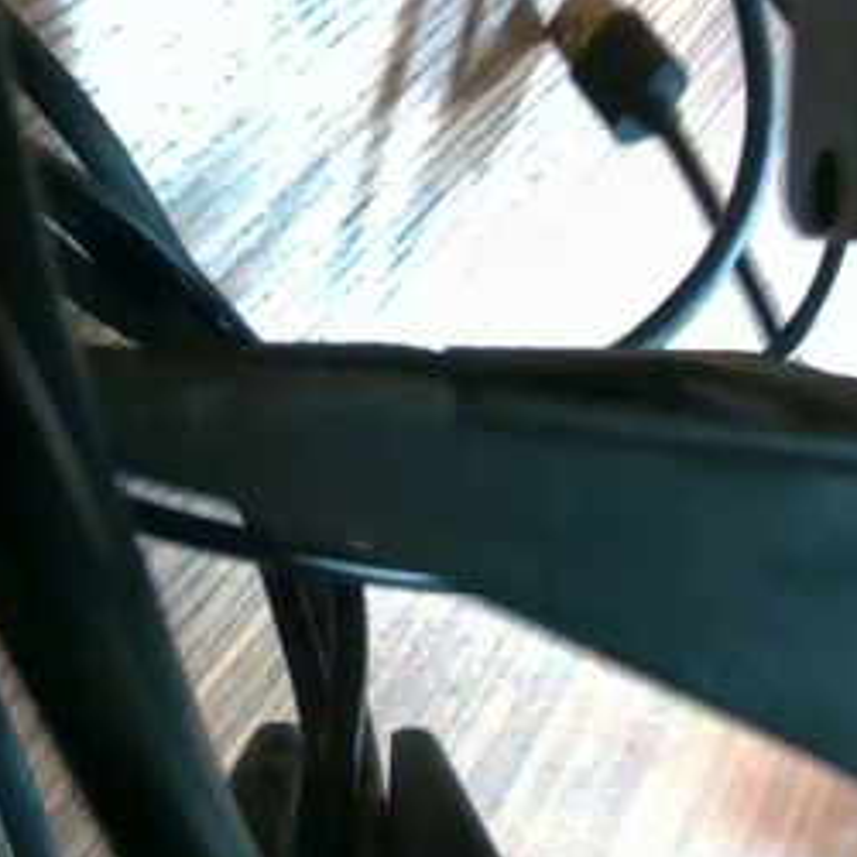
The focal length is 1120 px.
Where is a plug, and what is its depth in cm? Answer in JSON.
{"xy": [625, 66], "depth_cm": 18.7}
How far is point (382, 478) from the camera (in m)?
0.064
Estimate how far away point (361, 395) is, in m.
0.065
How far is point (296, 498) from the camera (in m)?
0.067
